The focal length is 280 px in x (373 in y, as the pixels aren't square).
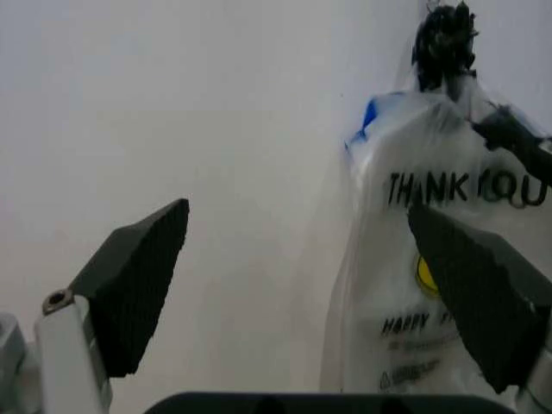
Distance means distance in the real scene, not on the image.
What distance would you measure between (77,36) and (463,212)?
54.6cm

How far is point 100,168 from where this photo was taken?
0.367 m

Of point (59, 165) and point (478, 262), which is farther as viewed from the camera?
point (59, 165)

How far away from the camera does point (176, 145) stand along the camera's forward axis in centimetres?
37.5

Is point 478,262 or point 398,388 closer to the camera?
point 478,262

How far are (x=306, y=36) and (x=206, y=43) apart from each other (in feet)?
0.439

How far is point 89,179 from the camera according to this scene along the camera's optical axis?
0.367m

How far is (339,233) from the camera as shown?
16.32 inches

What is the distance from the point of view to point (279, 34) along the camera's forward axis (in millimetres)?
373

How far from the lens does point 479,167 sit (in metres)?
0.395

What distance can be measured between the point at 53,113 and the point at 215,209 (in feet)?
0.729

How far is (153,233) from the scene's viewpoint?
9.5cm

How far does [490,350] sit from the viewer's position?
0.083 meters

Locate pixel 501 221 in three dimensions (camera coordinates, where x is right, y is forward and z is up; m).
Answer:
(0.325, 0.397, -0.013)

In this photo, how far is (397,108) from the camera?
357 millimetres

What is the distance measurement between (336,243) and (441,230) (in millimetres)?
316

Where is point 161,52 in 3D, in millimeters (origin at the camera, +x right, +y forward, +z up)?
(-146, 359, 152)

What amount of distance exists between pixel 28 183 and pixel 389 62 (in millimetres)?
501

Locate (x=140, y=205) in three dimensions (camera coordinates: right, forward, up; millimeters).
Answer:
(-183, 378, 3)

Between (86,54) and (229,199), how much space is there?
226 millimetres
